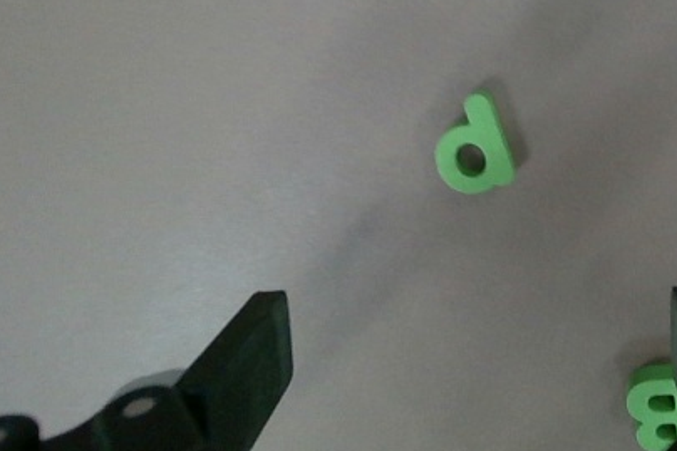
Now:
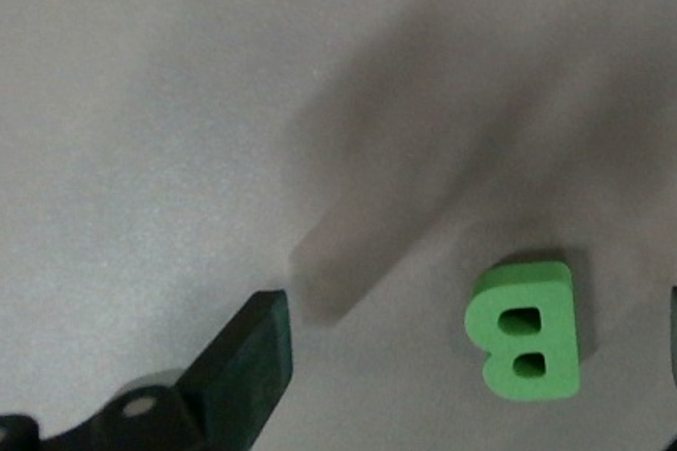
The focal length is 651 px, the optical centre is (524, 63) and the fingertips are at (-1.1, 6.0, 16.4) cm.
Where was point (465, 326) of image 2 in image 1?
[626, 406]
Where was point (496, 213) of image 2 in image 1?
[647, 332]
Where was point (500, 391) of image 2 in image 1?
[647, 448]
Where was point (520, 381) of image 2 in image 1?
[660, 441]
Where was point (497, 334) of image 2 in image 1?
[647, 411]
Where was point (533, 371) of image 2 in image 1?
[668, 435]
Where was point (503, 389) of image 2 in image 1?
[649, 447]
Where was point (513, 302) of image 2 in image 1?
[657, 391]
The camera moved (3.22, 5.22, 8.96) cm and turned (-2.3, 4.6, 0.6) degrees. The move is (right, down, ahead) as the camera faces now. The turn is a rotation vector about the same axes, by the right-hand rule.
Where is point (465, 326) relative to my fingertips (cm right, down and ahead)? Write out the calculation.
Same point in image 1: (626, 406)
Lens distortion: small
With the camera's turn undone = (626, 406) rotated by (2.3, -4.6, -0.6) degrees = (575, 370)
Disparity in x = 575 - 465 = 110 px
Pixels from centre = 575 - 524 = 51 px
Depth = (focal length * move right - pixels from centre * move ahead) / disparity = (651 * 3.22 - 51 * 8.96) / 110 = (2096.22 - 456.96) / 110 = 1639.26 / 110 = 14.9 cm
Right of the camera = (x - centre x) * depth / focal length = (465 - 524) * 14.9 / 651 = -1.4 cm
Down from the camera = (y - centre y) * depth / focal length = (326 - 63) * 14.9 / 651 = 6.0 cm
From the fingertips = (right, down, depth) - fingertips = (-1.4, 6.0, 14.9) - (-1.1, 6.0, 16.4) = (-0.3, 0.0, -1.5) cm
Between the fingers? yes
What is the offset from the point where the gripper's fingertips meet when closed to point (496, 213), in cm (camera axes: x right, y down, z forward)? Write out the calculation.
Same point in image 1: (647, 332)
Lens distortion: small
With the camera's turn undone = (647, 332) rotated by (2.3, -4.6, -0.6) degrees = (595, 298)
Disparity in x = 595 - 496 = 99 px
Pixels from centre = 595 - 524 = 71 px
Depth = (focal length * move right - pixels from centre * move ahead) / disparity = (651 * 3.22 - 71 * 8.96) / 99 = (2096.22 - 636.16) / 99 = 1460.06 / 99 = 14.7 cm
Right of the camera = (x - centre x) * depth / focal length = (496 - 524) * 14.7 / 651 = -0.6 cm
Down from the camera = (y - centre y) * depth / focal length = (213 - 63) * 14.7 / 651 = 3.4 cm
From the fingertips = (right, down, depth) - fingertips = (-0.6, 3.4, 14.7) - (-1.1, 6.0, 16.4) = (0.5, -2.6, -1.7) cm
Between the fingers? no
